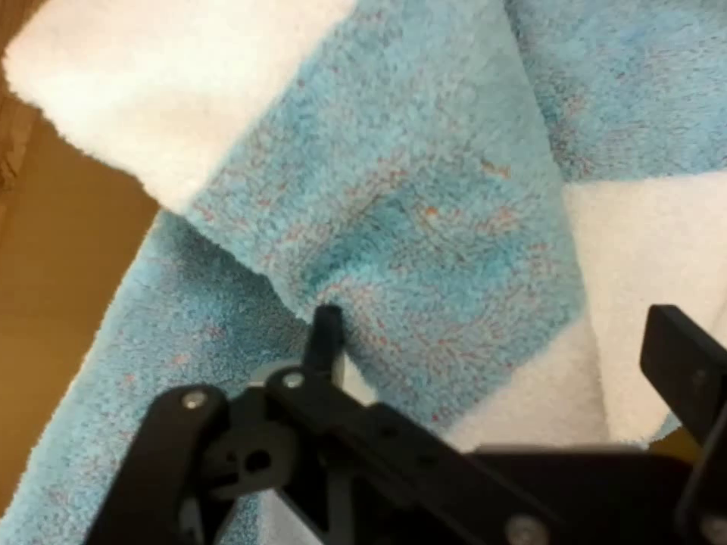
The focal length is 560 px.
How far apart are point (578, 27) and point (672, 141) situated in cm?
5.3

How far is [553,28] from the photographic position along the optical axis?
7.14 inches

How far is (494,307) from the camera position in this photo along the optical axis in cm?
15.8

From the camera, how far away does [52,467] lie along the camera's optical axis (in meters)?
0.163

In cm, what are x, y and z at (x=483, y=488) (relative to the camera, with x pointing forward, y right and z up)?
(7.5, 1.6, -3.0)

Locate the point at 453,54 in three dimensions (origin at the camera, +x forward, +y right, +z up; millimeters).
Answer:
(148, 24, 58)

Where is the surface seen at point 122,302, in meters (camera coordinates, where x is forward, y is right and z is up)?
(0.195, -0.082, -0.010)

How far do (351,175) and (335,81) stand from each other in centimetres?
2.6

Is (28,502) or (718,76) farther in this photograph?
(718,76)

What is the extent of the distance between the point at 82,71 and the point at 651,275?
7.51 inches

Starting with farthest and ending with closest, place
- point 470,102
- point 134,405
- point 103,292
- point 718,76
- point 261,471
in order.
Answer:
1. point 103,292
2. point 718,76
3. point 134,405
4. point 470,102
5. point 261,471

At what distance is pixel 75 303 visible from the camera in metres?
0.331

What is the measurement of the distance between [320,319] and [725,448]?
93mm

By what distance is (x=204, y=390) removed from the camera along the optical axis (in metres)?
0.112

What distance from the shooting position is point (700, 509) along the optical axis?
70 mm

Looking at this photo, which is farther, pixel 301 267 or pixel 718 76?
pixel 718 76

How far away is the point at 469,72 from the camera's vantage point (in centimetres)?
14.9

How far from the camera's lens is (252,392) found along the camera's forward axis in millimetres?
120

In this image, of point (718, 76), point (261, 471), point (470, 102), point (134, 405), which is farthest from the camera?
point (718, 76)

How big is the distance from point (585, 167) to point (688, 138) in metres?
0.044

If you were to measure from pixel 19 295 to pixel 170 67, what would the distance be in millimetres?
244

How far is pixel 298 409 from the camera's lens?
106mm
